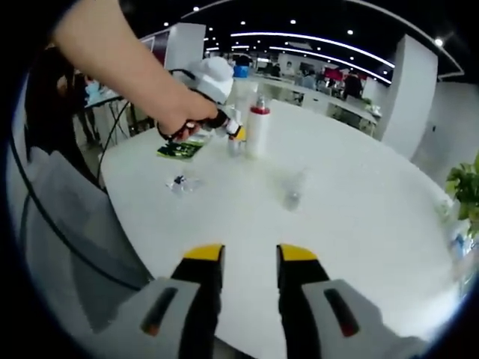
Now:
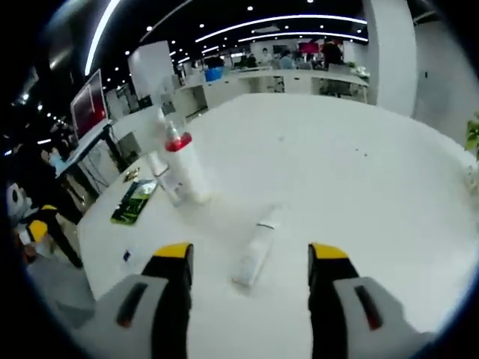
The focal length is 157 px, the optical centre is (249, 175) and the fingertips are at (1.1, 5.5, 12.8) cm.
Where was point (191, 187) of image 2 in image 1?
[257, 144]
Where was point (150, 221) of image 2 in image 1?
[202, 161]
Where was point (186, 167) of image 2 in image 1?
[261, 128]
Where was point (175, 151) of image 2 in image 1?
[261, 114]
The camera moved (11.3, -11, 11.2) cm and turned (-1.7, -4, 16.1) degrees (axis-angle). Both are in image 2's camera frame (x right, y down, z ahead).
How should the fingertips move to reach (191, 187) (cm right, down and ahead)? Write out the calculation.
In image 1: (257, 144)
Lens distortion: small
Corrected for the turn = (257, 144) rotated by (1.7, 4, -16.1) degrees = (258, 136)
Shift in x = 258 - 191 = 67 px
Pixels from centre = 258 - 249 = 9 px
Depth = (focal length × move right - pixels from centre × move ahead) / shift = (157 × 11.3 - 9 × 11.2) / 67 = (1774.1 - 100.8) / 67 = 1673.3 / 67 = 25.0 cm
Right of the camera ≈ -9.7 cm
Down from the camera ≈ 2.0 cm
Offset = (right, down, depth) - fingertips = (-9.7, 2.0, 25.0) - (1.1, 5.5, 12.8) = (-10.8, -3.5, 12.2) cm
Would the fingertips close on that exact spot? no
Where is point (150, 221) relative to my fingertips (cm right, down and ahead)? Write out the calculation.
In image 1: (202, 161)
Lens distortion: too large to triangulate
Estimated depth ≈ 26.1 cm
Right of the camera ≈ -20.0 cm
Down from the camera ≈ 9.3 cm
Offset = (right, down, depth) - fingertips = (-20.0, 9.3, 26.1) - (1.1, 5.5, 12.8) = (-21.1, 3.8, 13.3) cm
Would the fingertips close on that exact spot? no
